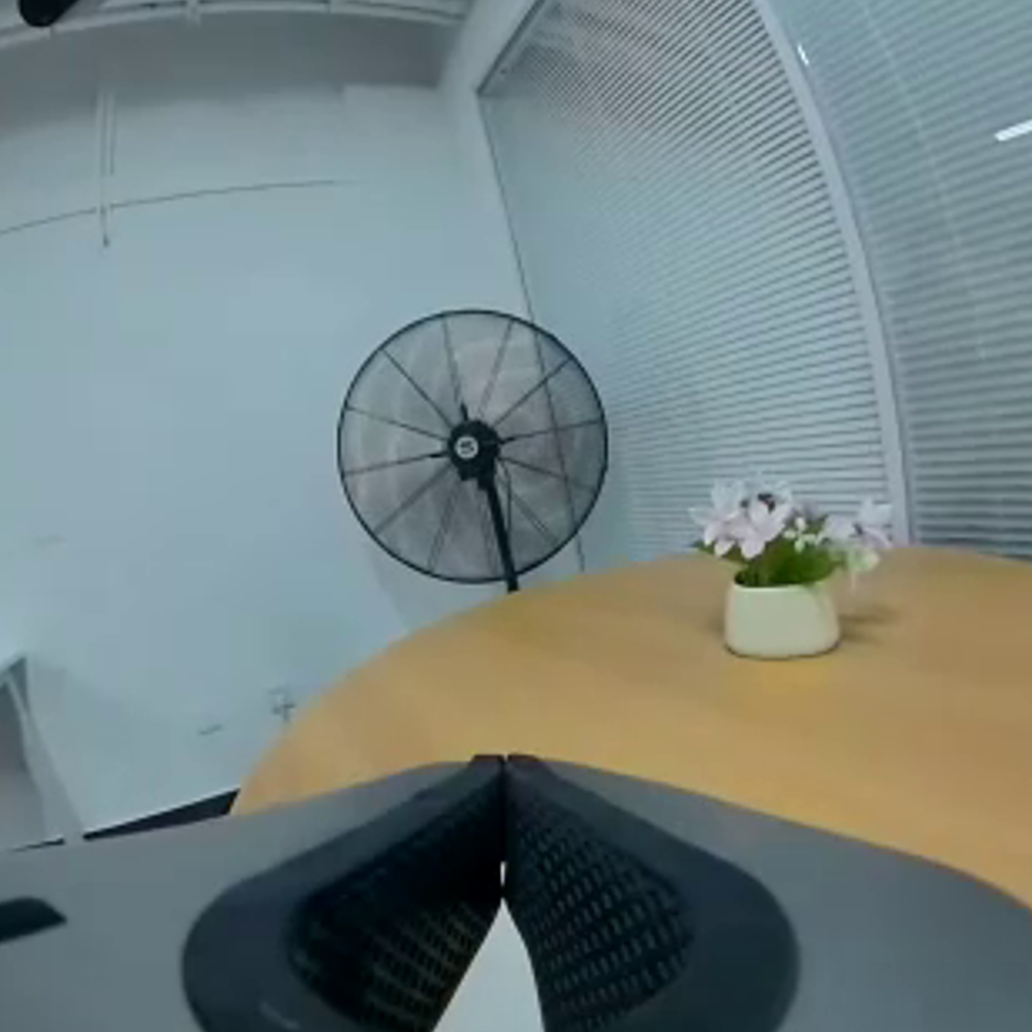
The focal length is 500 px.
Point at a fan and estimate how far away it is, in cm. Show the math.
Location: (475, 422)
Edge pixels: (352, 385), (594, 506)
Size in pixels = sqrt((594 - 352)^2 + (506 - 385)^2) = 271 px
Real size: about 74.6 cm
Depth = focal length * real size / size in pixels = 500 * 74.6 / 271 = 137.6 cm
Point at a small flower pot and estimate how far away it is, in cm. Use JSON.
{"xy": [773, 622], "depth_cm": 47.6}
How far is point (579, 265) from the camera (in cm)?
138.0
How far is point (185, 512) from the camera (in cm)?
141.8
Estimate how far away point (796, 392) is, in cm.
91.2
